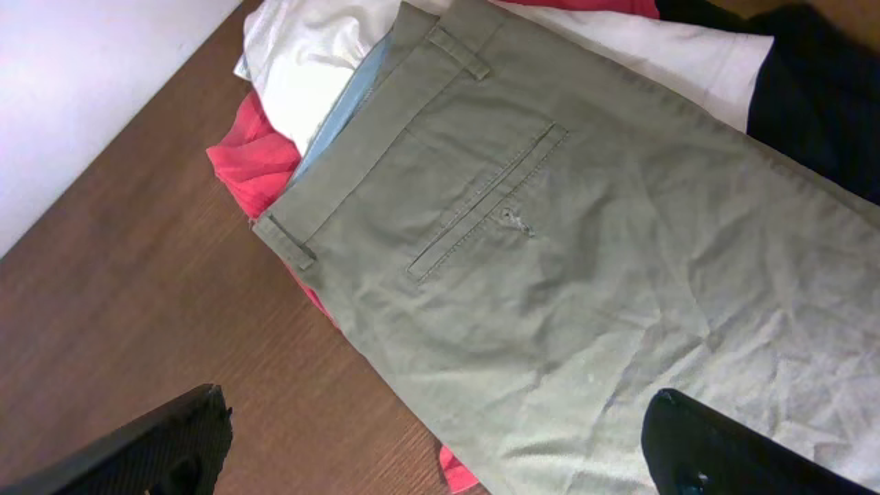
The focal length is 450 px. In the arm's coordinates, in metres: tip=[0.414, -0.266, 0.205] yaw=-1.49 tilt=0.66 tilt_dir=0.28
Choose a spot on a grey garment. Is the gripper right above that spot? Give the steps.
Grey garment: pixel (567, 253)
Going straight down, the gripper lands at: (483, 366)
Error right in the image ~ 0.051 m
Error up in the image ~ 0.066 m
Image right, in the arm's axes = (cos(yaw), sin(yaw)) = (cos(-1.49), sin(-1.49)) = (0.081, -0.997)
Image up, in the arm's axes = (-sin(yaw), cos(yaw)) = (0.997, 0.081)
Move = error right * image right + error up * image up = 0.051 * (0.081, -0.997) + 0.066 * (0.997, 0.081) = (0.070, -0.046) m
Target = tip + move = (0.414, -0.266) + (0.070, -0.046) = (0.484, -0.312) m
Length of the move = sqrt(0.070**2 + (-0.046)**2) = 0.084 m
Lined up (within 0.02 m)? 0.084 >= 0.02, so no
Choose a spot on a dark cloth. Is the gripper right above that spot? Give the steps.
Dark cloth: pixel (814, 110)
Going straight down, the gripper lands at: (483, 366)
Error right in the image ~ 0.204 m
Error up in the image ~ 0.152 m
Image right, in the arm's axes = (cos(yaw), sin(yaw)) = (cos(-1.49), sin(-1.49)) = (0.081, -0.997)
Image up, in the arm's axes = (-sin(yaw), cos(yaw)) = (0.997, 0.081)
Move = error right * image right + error up * image up = 0.204 * (0.081, -0.997) + 0.152 * (0.997, 0.081) = (0.168, -0.191) m
Target = tip + move = (0.414, -0.266) + (0.168, -0.191) = (0.582, -0.457) m
Length of the move = sqrt(0.168**2 + (-0.191)**2) = 0.254 m
Lined up (within 0.02 m)? 0.254 >= 0.02, so no
